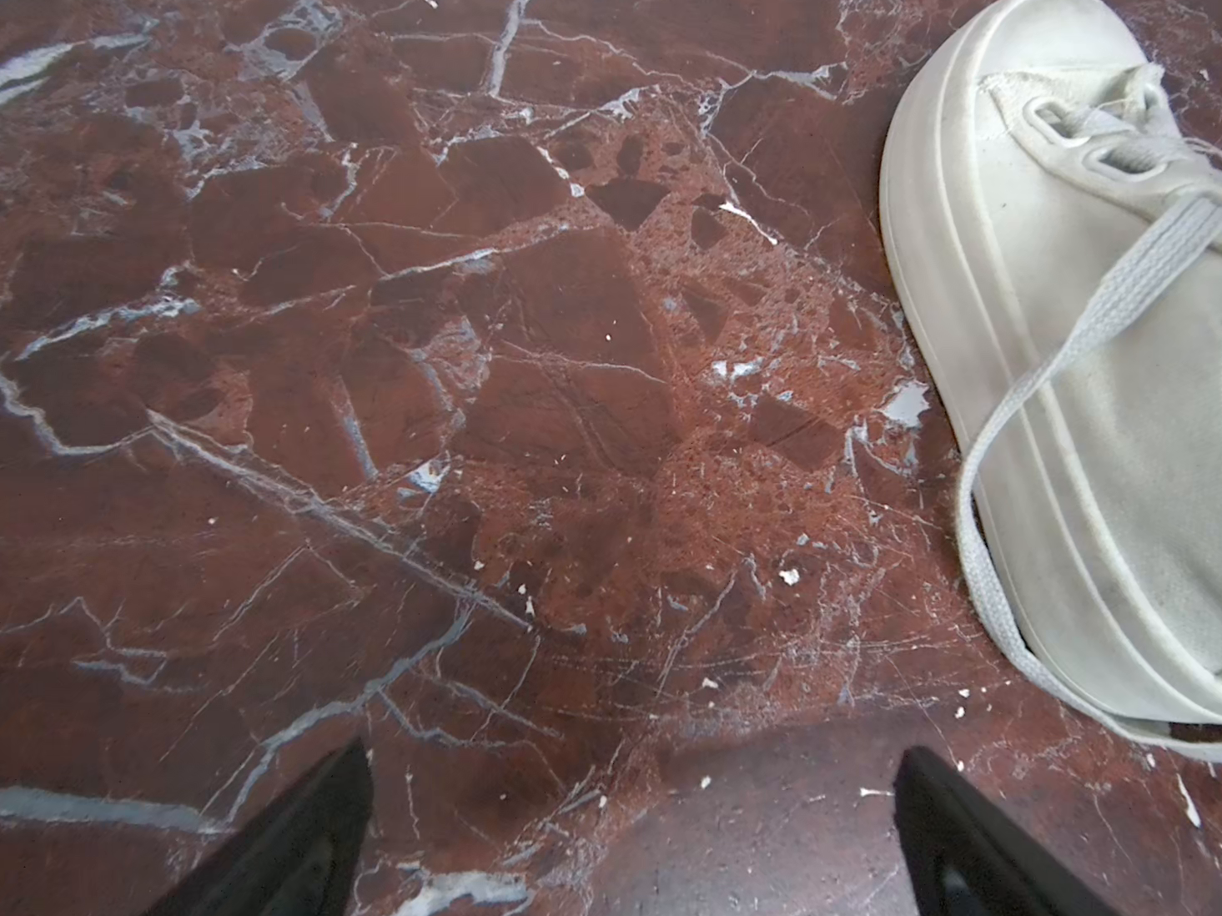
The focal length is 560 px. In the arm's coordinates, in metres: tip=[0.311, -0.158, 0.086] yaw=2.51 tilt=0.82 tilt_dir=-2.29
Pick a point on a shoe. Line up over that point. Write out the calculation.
Shoe: pixel (1174, 377)
Spot straight below the gripper: (598, 739)
Error right in the picture ≈ 0.151 m
Error up in the picture ≈ 0.085 m
Picture right, in the arm's axes = (cos(yaw), sin(yaw)) = (cos(2.51), sin(2.51)) = (-0.807, 0.590)
Picture up, in the arm's axes = (-sin(yaw), cos(yaw)) = (-0.590, -0.807)
Move = error right · picture right + error up · picture up = 0.151 · (-0.807, 0.590) + 0.085 · (-0.590, -0.807) = (-0.172, 0.020) m
New position = tip + move = (0.311, -0.158) + (-0.172, 0.020) = (0.139, -0.138) m
Length of the move = √((-0.172)² + 0.020²) = 0.173 m
Lined up to begin with (within 0.02 m)? 0.173 ≥ 0.02, so no
